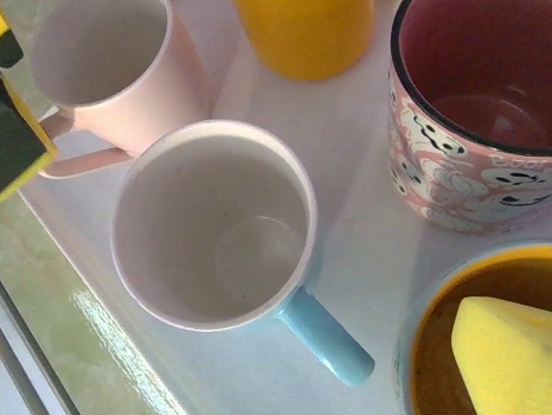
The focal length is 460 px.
Input: Which of the patterned pink mug or the blue handle would come nearer the other if slid rightward in the camera's view?
Output: The blue handle
Input: If the patterned pink mug slid into the blue handle, which way would the blue handle get knocked from the camera's view, right or left?
Output: Left
Input: Pulled directly away from the camera, would the patterned pink mug lead the way ahead of the blue handle?
Output: Yes
Input: Relative to the patterned pink mug, does the blue handle belong to the background or the foreground of the shot?
Output: The foreground
